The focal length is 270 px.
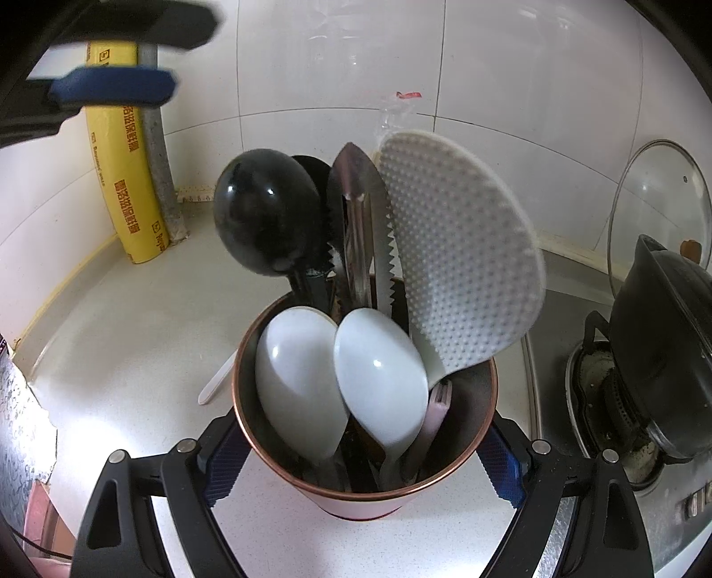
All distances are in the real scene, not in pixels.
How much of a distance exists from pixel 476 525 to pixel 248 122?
535 millimetres

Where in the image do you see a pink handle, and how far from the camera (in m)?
(436, 409), 0.080 m

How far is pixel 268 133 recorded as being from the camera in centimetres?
33.2

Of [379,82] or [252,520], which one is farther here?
[379,82]

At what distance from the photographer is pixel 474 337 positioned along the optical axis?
68 mm

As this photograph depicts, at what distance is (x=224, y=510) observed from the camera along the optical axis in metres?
0.140

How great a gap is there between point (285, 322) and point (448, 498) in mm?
172

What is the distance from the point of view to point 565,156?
23.7cm

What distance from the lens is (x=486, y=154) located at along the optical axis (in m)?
0.280

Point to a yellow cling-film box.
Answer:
(128,178)

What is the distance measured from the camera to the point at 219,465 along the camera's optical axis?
66 mm

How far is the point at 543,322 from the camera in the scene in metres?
0.261

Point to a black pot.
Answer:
(659, 355)

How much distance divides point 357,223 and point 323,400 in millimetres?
52

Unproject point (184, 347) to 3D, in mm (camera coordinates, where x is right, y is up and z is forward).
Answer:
(-182, -41, 243)

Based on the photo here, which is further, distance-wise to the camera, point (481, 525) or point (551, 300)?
point (551, 300)

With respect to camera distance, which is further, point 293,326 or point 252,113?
point 252,113

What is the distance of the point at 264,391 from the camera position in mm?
82

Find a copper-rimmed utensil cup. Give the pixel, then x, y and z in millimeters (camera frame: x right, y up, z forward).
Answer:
(365, 499), at (2, -52, 62)

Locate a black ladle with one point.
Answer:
(267, 217)

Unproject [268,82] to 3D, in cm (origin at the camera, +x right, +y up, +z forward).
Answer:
(-12.7, 31.6, 27.3)

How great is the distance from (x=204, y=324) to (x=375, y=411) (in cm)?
25.8

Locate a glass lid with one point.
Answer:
[659,209]
